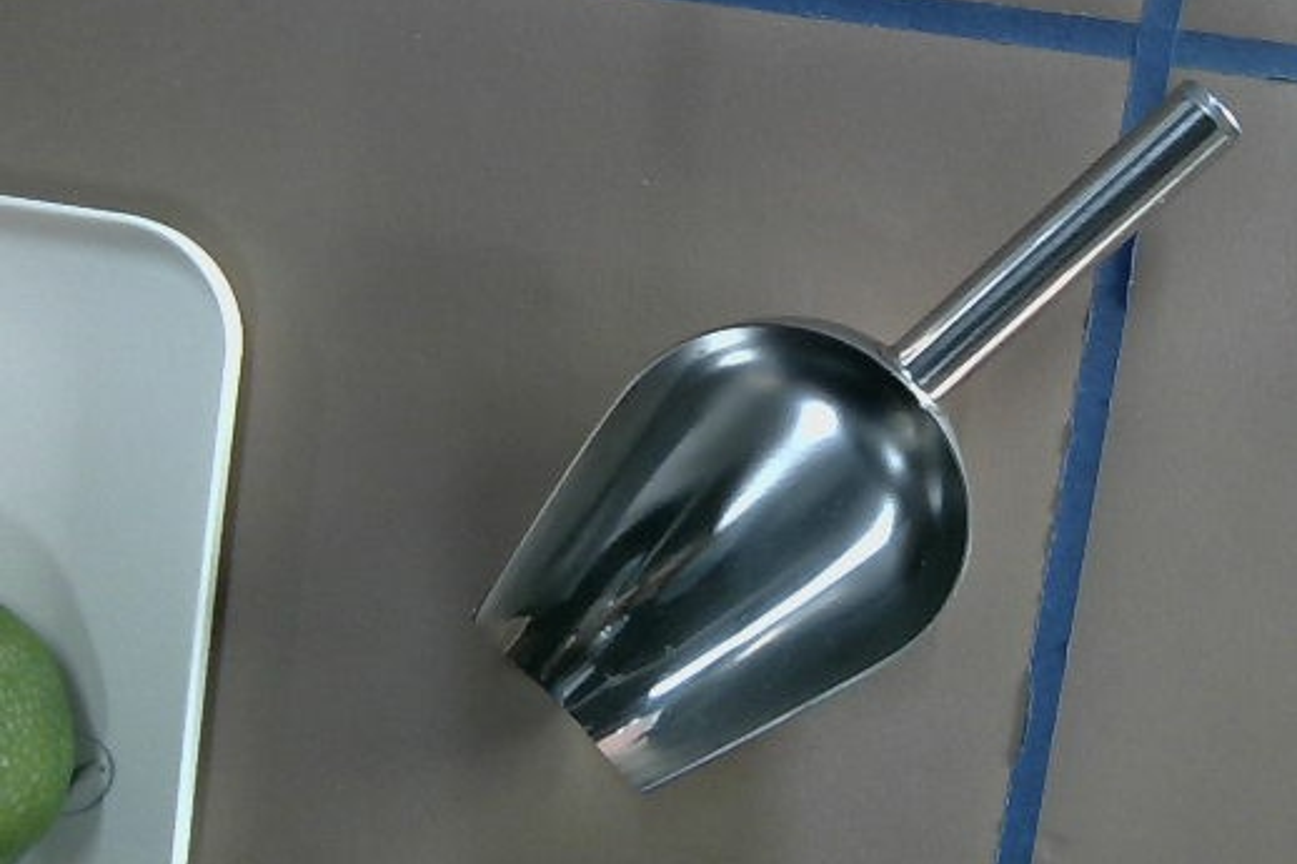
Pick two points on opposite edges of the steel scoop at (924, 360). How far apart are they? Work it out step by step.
Real span: about 23.3 cm
Endpoints: (568, 710), (1201, 90)
Span in the image = sqrt((1201 - 568)^2 + (710 - 90)^2) = 886 px
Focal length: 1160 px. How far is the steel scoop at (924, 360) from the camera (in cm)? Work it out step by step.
Distance = focal length * real span / span in the image = 1160 * 23.3 / 886 = 30.5 cm
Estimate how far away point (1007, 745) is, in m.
0.336
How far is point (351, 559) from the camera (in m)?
0.343
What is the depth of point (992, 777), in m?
0.337
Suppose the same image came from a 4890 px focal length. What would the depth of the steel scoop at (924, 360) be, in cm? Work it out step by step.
Distance = focal length * real span / span in the image = 4890 * 23.3 / 886 = 128.6 cm
